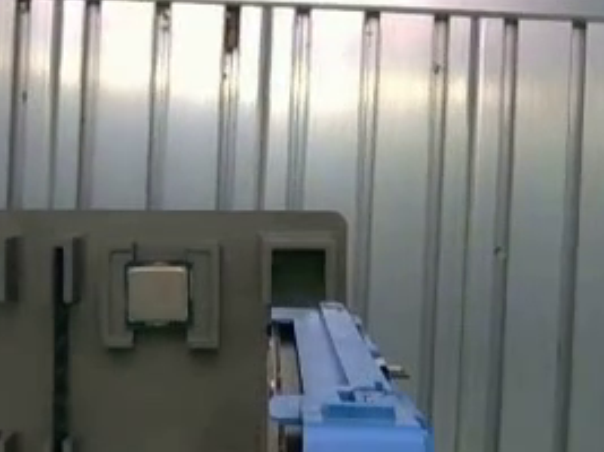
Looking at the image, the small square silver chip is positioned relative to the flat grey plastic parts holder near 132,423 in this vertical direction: up.
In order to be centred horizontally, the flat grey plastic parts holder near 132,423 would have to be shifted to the right.
